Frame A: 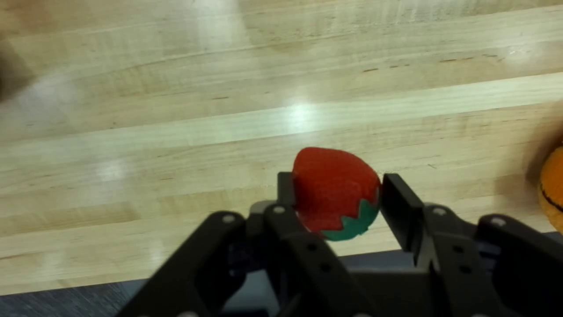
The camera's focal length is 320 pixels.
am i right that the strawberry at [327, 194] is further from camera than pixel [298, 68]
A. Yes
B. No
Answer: B
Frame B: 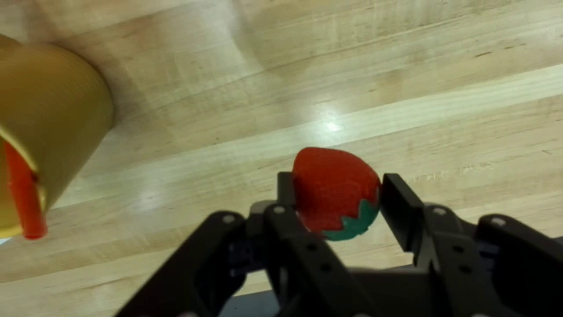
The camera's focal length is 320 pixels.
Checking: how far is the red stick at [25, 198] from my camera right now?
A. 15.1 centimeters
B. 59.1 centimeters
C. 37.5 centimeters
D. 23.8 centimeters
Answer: A
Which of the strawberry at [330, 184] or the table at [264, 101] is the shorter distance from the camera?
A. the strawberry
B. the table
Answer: A
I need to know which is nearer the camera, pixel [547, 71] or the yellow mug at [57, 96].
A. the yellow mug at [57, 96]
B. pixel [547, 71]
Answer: A
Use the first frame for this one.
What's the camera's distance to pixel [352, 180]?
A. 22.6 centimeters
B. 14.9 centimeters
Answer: B
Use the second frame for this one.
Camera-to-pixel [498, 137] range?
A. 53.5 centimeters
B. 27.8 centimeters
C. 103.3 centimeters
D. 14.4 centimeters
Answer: B
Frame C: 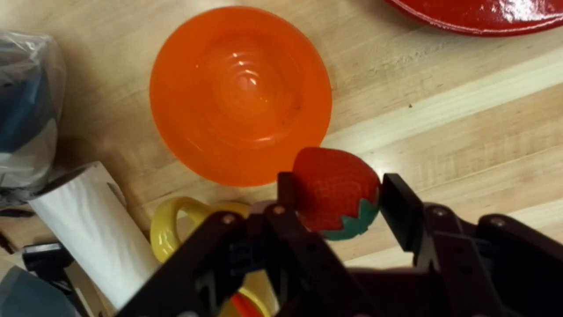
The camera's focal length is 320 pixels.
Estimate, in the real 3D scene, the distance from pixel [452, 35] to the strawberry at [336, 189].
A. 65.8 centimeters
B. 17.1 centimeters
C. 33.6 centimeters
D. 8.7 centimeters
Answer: B
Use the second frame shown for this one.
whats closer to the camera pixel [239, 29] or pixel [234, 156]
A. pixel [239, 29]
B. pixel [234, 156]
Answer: A
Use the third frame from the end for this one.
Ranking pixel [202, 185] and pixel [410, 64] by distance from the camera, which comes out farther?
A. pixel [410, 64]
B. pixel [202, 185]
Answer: B
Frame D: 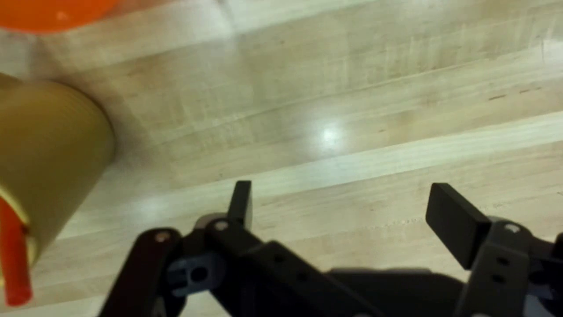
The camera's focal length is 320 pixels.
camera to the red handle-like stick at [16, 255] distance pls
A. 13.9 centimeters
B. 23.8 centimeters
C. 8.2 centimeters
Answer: A
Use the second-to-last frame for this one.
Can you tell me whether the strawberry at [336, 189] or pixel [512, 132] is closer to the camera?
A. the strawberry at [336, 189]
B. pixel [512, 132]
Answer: A
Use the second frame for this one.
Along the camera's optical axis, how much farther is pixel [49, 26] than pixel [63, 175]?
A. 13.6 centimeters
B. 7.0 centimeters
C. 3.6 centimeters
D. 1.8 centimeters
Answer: C
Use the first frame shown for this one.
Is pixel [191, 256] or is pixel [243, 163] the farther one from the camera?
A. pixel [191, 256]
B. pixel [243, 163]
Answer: B
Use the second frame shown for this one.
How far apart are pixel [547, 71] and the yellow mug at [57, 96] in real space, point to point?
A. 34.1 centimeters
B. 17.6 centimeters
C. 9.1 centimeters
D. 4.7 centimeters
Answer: A
